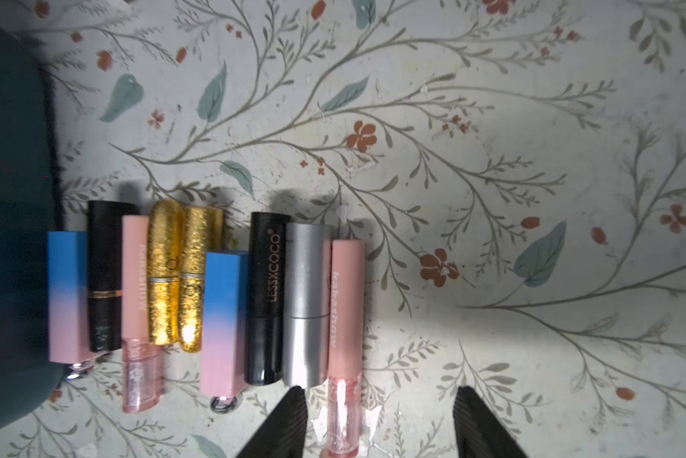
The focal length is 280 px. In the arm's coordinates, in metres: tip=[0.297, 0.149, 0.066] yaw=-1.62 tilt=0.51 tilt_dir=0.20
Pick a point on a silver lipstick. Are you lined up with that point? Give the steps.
Silver lipstick: at (306, 302)
Where the gripper would land: (400, 348)
Error right in the image: about -0.043 m
Error up in the image: about 0.026 m
Image right, in the arm's axes = (cos(yaw), sin(yaw)) = (cos(-1.62), sin(-1.62)) = (-0.049, -0.999)
Image up, in the arm's axes = (-sin(yaw), cos(yaw)) = (0.999, -0.049)
Move = error right * image right + error up * image up = -0.043 * (-0.049, -0.999) + 0.026 * (0.999, -0.049) = (0.028, 0.042) m
Goal = tip + move = (0.297, 0.149) + (0.028, 0.042) = (0.325, 0.191) m
Length of the move = sqrt(0.028^2 + 0.042^2) = 0.050 m
Lined up (within 0.02 m)? 0.050 >= 0.02, so no
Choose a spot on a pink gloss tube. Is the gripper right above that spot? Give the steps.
Pink gloss tube: at (346, 327)
Where the gripper would land: (400, 348)
Error right in the image: about -0.026 m
Error up in the image: about 0.013 m
Image right, in the arm's axes = (cos(yaw), sin(yaw)) = (cos(-1.62), sin(-1.62)) = (-0.049, -0.999)
Image up, in the arm's axes = (-sin(yaw), cos(yaw)) = (0.999, -0.049)
Move = error right * image right + error up * image up = -0.026 * (-0.049, -0.999) + 0.013 * (0.999, -0.049) = (0.014, 0.025) m
Goal = tip + move = (0.297, 0.149) + (0.014, 0.025) = (0.311, 0.174) m
Length of the move = sqrt(0.014^2 + 0.025^2) = 0.029 m
Lined up (within 0.02 m)? 0.029 >= 0.02, so no
